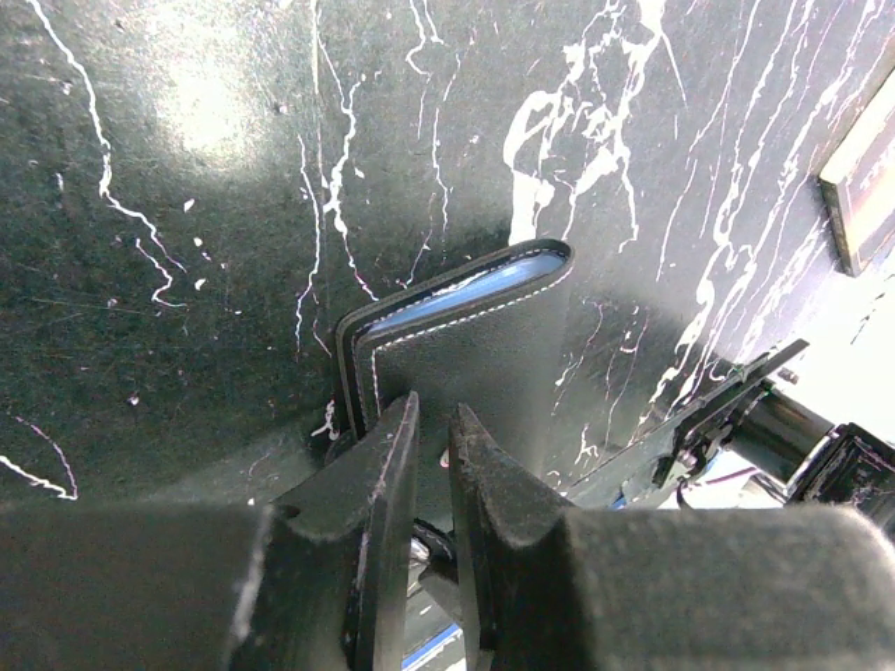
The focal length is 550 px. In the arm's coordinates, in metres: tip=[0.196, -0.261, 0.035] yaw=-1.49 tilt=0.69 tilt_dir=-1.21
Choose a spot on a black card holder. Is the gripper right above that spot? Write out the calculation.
Black card holder: at (485, 352)
Where the gripper would land: (423, 402)
Error right in the picture ≈ 0.021 m
Error up in the picture ≈ 0.007 m
Picture right, in the arm's axes = (cos(yaw), sin(yaw)) = (cos(-1.49), sin(-1.49)) = (0.081, -0.997)
Picture up, in the arm's axes = (-sin(yaw), cos(yaw)) = (0.997, 0.081)
Move = error right * picture right + error up * picture up = 0.021 * (0.081, -0.997) + 0.007 * (0.997, 0.081) = (0.009, -0.020) m
Goal = tip + move = (0.196, -0.261) + (0.009, -0.020) = (0.205, -0.281) m
Length of the move = sqrt(0.009^2 + (-0.020)^2) = 0.022 m
Lined up (within 0.02 m)? 0.022 >= 0.02, so no
